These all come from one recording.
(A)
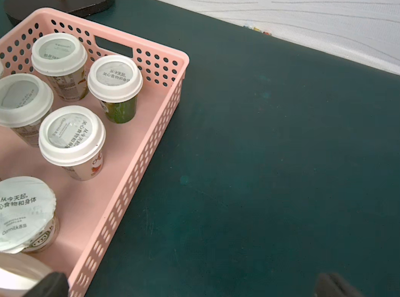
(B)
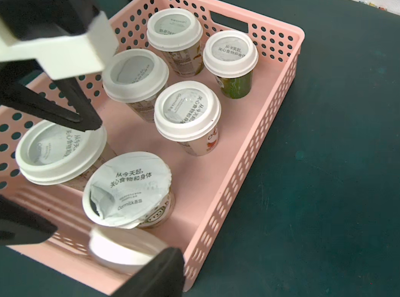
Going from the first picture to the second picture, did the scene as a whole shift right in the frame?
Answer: yes
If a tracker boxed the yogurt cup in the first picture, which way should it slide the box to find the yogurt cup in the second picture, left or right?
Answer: right
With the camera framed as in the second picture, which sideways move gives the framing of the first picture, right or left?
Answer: right
